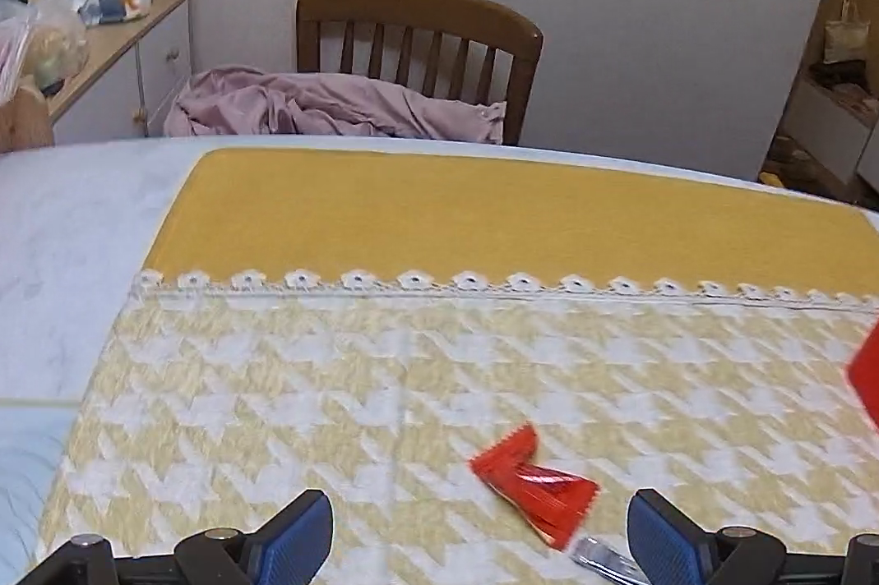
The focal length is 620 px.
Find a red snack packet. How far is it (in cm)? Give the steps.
Location: (552, 501)
Opposite edges: (498, 443), (580, 522)
Apparent span = √((580 − 498)² + (522 − 443)²) = 114 px
Real span ≈ 5.3 cm
Distance = focal length × real span ÷ apparent span = 620 × 5.3 ÷ 114 = 28.8 cm
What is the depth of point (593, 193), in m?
0.498
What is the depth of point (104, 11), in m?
0.690
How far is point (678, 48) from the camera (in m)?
1.132
